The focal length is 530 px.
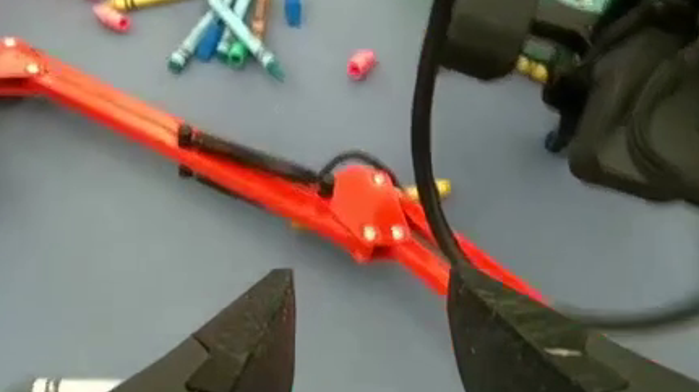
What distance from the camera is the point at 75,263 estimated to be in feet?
0.88

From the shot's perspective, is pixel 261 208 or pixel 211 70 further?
pixel 211 70

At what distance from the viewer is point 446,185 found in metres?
0.30

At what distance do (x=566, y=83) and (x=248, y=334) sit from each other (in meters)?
0.23

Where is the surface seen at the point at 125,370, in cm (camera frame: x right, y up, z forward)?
(-10.9, -8.4, 24.7)

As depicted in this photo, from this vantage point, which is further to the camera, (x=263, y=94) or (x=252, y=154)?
(x=263, y=94)

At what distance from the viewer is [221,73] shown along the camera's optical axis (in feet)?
1.10

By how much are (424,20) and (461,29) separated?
5.58 inches

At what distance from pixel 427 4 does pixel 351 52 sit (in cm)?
7.3

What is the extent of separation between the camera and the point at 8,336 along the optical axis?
249 millimetres

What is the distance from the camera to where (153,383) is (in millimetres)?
61

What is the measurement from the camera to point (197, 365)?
0.07 m

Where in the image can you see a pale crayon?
(75, 389)

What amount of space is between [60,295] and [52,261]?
0.02m

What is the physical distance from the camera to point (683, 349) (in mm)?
281

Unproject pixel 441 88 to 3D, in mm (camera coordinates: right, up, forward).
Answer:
(59, 69, 346)

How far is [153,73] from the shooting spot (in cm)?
33.0

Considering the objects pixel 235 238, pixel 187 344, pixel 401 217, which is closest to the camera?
pixel 187 344
